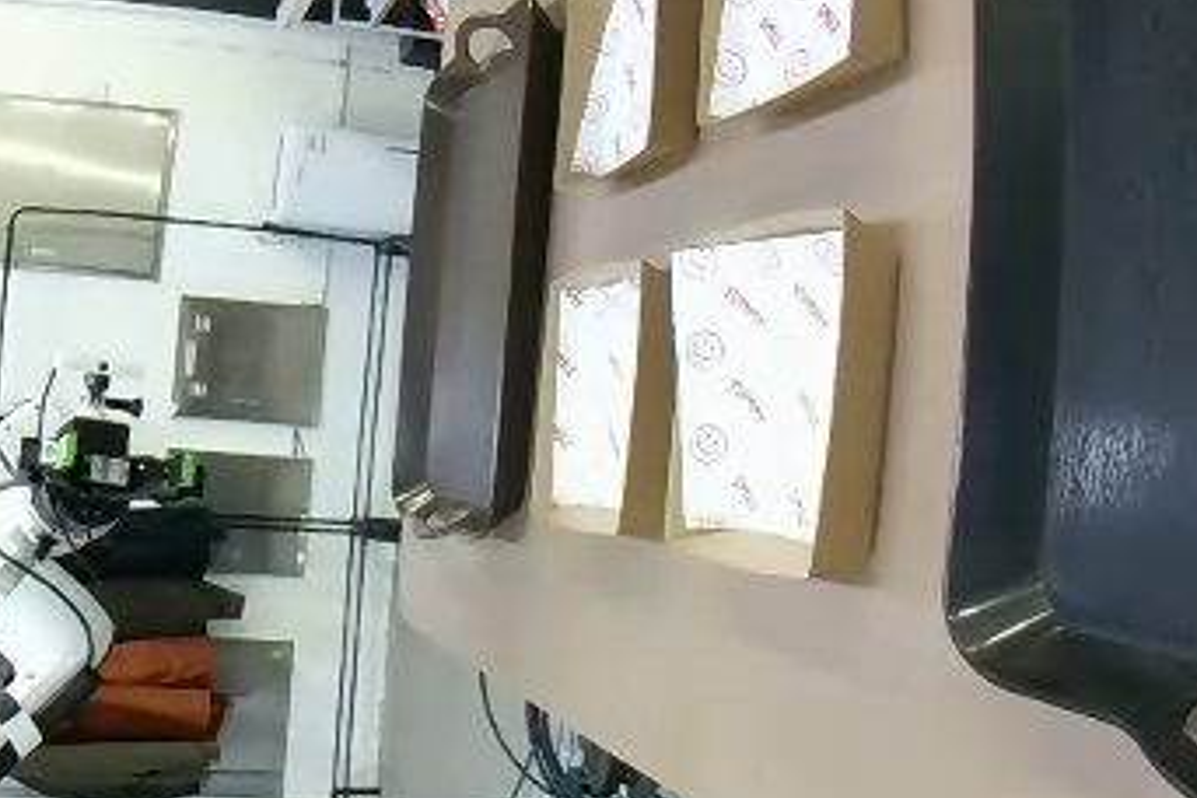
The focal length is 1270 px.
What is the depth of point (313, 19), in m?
4.311
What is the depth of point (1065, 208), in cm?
37.2
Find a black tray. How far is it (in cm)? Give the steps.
Pixel: (449, 316)
Opposite edges: (458, 529), (496, 16)
Size in pixels = √((496 − 458)² + (529 − 16)²) = 514 px
Actual size ≈ 41.5 cm
Depth = focal length × actual size ÷ size in pixels = 1270 × 41.5 ÷ 514 = 102.5 cm
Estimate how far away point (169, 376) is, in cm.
427.2
